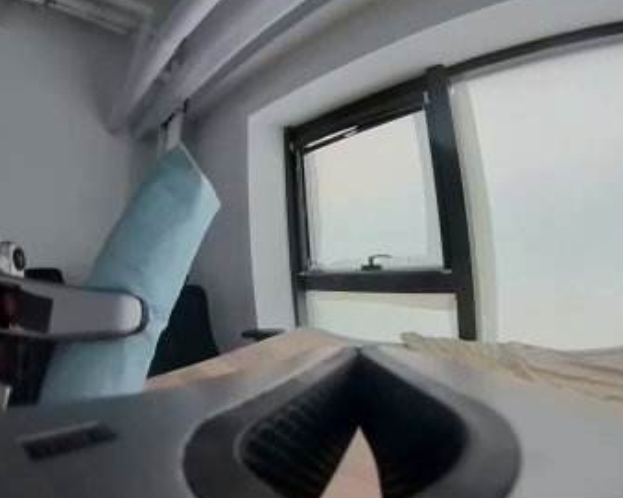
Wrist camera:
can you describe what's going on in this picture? this is a close-up view from a gripper in a room with grey walls, with a table surface stretching out ahead. another robot arm on the left is next to some light blue material, and there's a wrinkled cream cloth on the right. behind it all there's a dark-framed window, with pipes running along the ceiling.
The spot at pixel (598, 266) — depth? 0.688 m
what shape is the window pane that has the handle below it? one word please rectangular
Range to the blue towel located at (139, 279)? 0.175 m
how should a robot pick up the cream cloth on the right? pinch one of the raised wrinkles gently and lift slowly so it doesn't snag or drag.
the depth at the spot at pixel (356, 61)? 0.931 m
